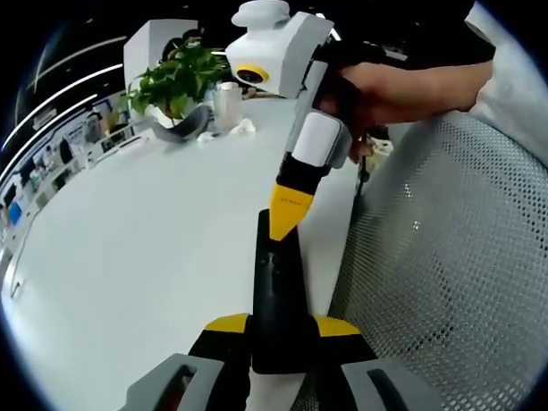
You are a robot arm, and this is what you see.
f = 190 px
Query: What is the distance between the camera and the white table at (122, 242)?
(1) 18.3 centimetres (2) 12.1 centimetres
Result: (1) 18.3 centimetres
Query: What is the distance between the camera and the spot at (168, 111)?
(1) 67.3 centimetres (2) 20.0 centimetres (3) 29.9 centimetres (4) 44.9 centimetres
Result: (4) 44.9 centimetres
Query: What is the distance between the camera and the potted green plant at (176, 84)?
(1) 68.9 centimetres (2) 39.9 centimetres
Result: (2) 39.9 centimetres
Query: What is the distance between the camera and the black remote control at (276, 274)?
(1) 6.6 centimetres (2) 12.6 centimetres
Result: (2) 12.6 centimetres
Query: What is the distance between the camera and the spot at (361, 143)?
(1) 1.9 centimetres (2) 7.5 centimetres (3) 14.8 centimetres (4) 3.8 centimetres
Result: (3) 14.8 centimetres
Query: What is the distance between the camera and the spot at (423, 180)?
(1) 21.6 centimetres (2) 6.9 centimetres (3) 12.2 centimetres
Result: (3) 12.2 centimetres
